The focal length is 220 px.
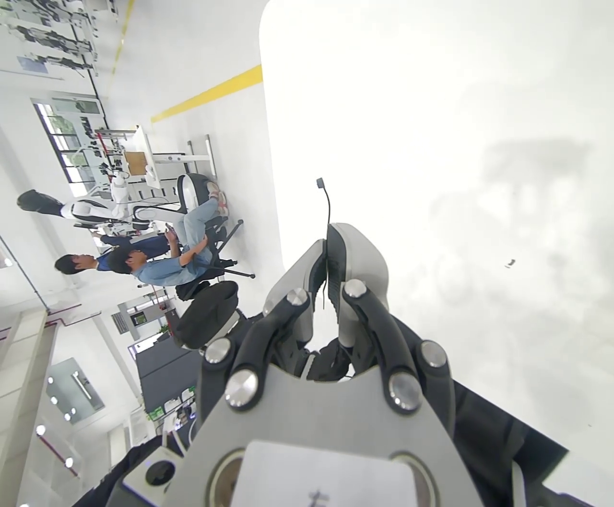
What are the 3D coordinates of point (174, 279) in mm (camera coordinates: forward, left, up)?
(1955, 1382, -387)

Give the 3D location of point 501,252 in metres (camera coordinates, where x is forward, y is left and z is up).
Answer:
(0.241, -0.199, -0.017)

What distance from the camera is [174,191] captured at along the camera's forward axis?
3008 mm

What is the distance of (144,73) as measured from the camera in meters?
3.422

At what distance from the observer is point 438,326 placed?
1.049ft

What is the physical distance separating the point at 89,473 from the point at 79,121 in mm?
7416

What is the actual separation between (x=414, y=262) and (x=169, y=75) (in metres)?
3.821

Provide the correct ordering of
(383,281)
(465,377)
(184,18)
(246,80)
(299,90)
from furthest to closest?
(184,18) > (246,80) > (299,90) > (465,377) > (383,281)

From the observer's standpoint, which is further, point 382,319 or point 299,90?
point 299,90

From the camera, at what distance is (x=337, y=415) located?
0.172 feet

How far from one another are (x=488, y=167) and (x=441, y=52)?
0.134 m

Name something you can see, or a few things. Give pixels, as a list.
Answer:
- zip tie (329,204)

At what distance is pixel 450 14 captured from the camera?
217 mm

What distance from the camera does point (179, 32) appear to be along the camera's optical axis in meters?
2.201

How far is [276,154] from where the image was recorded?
0.487m

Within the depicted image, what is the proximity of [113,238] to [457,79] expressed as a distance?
3066 millimetres

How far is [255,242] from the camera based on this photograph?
7.503 ft

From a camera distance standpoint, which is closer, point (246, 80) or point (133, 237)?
point (246, 80)
